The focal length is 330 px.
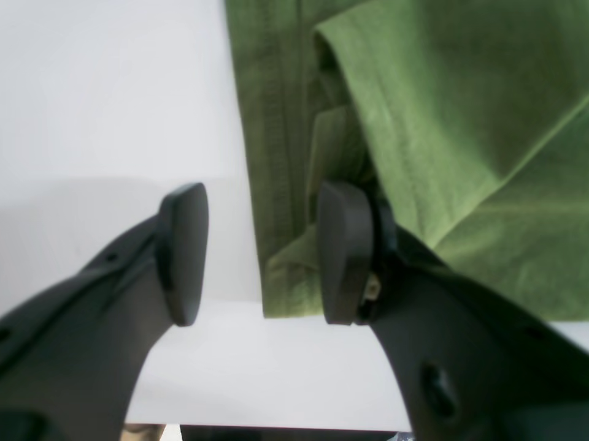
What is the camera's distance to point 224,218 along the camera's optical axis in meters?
0.14

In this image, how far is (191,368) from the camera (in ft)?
0.54

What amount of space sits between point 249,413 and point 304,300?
8.3 cm

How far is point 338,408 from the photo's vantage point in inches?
6.39

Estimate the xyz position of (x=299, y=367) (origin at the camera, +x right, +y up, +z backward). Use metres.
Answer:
(0.002, -0.070, -0.158)

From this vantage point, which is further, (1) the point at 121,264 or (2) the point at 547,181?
(2) the point at 547,181

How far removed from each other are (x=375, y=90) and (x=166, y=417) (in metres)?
0.19

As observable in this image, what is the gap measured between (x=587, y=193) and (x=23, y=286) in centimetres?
25.3

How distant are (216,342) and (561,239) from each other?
150mm

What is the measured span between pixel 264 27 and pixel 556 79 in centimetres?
9.7

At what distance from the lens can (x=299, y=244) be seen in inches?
4.85

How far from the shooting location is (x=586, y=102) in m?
0.11

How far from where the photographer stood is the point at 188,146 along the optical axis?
13.2 centimetres

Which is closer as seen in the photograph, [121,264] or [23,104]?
[121,264]

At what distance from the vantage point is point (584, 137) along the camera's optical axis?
0.398 ft

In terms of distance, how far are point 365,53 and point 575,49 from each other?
6.6 centimetres

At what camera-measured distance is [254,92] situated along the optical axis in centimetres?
12.3

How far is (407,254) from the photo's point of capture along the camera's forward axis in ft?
0.27

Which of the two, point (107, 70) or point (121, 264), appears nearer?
point (121, 264)

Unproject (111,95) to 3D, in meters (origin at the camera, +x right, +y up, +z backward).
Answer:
(-0.073, 0.050, -0.129)

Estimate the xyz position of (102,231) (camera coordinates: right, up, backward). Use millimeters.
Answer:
(-89, -5, -147)
